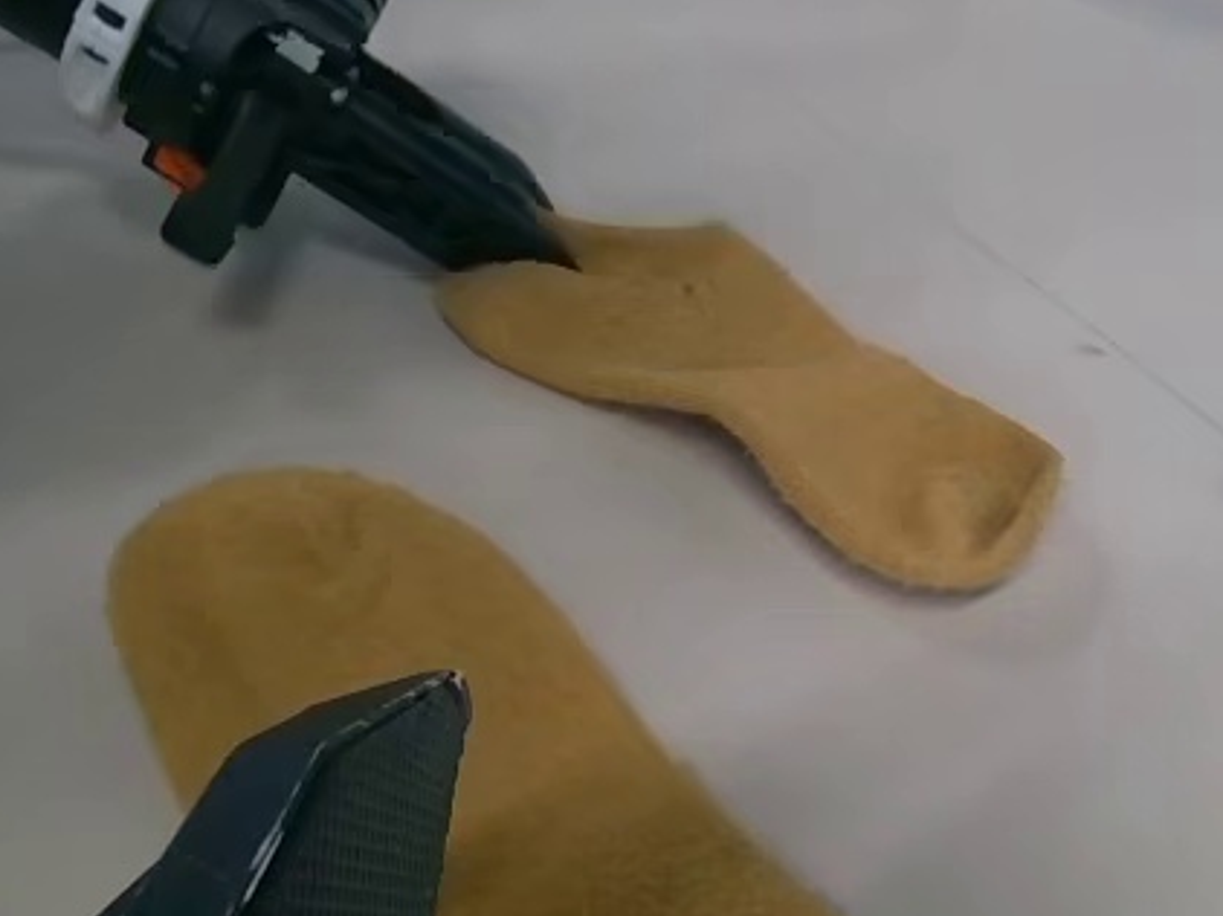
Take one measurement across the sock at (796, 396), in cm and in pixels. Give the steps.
True size ≈ 13.8 cm
Edge pixels: (567, 270), (1039, 531)
Apparent size = √((1039 - 567)² + (531 - 270)²) = 539 px
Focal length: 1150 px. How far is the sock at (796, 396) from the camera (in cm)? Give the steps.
Distance = focal length · true size / apparent size = 1150 · 13.8 / 539 = 29.4 cm
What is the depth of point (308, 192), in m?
0.296
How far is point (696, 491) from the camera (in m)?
0.258
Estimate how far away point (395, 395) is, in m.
0.253
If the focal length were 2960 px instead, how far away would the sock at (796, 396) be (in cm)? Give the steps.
Distance = focal length · true size / apparent size = 2960 · 13.8 / 539 = 75.8 cm
